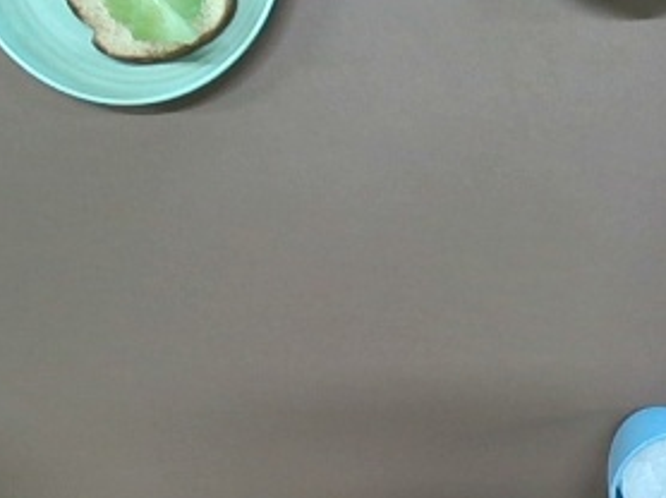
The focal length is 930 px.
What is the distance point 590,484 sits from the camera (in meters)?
0.587

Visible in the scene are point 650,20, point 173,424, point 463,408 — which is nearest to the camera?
point 650,20

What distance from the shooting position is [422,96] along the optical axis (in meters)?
0.592

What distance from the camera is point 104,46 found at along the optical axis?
61.2 cm

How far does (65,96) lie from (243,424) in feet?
0.785

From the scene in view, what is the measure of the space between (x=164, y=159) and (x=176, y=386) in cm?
14.9

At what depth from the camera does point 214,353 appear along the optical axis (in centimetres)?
63.3

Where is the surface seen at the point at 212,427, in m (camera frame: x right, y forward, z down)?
(-0.078, 0.637, 0.120)

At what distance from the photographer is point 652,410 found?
0.561 metres

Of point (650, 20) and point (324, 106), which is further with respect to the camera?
point (324, 106)

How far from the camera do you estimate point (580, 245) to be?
0.577 metres

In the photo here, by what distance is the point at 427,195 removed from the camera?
0.596 m

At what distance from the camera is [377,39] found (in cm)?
59.5

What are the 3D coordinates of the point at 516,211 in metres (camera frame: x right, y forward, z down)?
(0.117, 0.584, -0.024)

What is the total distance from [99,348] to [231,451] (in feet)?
0.362

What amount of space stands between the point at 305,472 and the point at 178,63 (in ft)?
0.904

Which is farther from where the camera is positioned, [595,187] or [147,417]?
[147,417]

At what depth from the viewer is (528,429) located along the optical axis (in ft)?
1.946

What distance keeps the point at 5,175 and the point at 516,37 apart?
0.341 m

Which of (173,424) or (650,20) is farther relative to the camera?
(173,424)

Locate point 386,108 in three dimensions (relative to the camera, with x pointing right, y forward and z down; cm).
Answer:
(3.6, 59.7, -8.8)

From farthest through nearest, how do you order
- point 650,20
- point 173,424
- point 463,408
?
point 173,424 → point 463,408 → point 650,20

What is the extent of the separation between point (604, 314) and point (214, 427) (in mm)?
270
